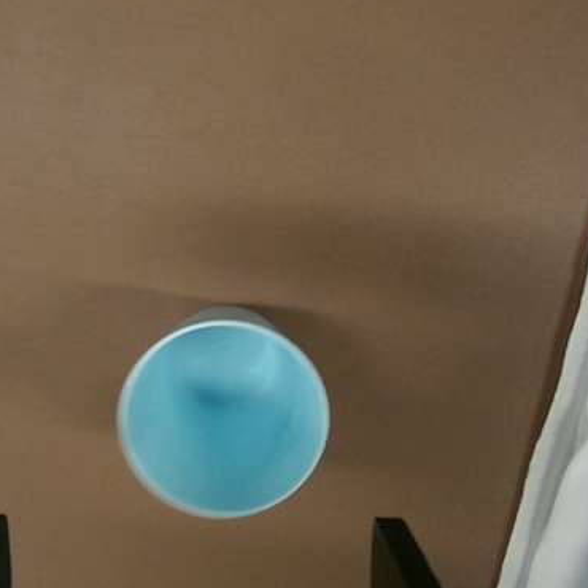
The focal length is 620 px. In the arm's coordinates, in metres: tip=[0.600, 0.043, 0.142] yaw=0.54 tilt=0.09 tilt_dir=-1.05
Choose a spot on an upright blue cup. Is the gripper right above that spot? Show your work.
Upright blue cup: pixel (224, 420)
Where the gripper would land: (209, 391)
Error right in the image ~ 0.008 m
Error up in the image ~ -0.013 m
Image right, in the arm's axes = (cos(yaw), sin(yaw)) = (cos(0.54), sin(0.54)) = (0.858, 0.514)
Image up, in the arm's axes = (-sin(yaw), cos(yaw)) = (-0.514, 0.858)
Move = error right * image right + error up * image up = 0.008 * (0.858, 0.514) + (-0.013) * (-0.514, 0.858) = (0.014, -0.007) m
Target = tip + move = (0.600, 0.043) + (0.014, -0.007) = (0.614, 0.036) m
Length of the move = sqrt(0.014**2 + (-0.007)**2) = 0.016 m
Lined up (within 0.02 m)? 0.016 < 0.02, so yes
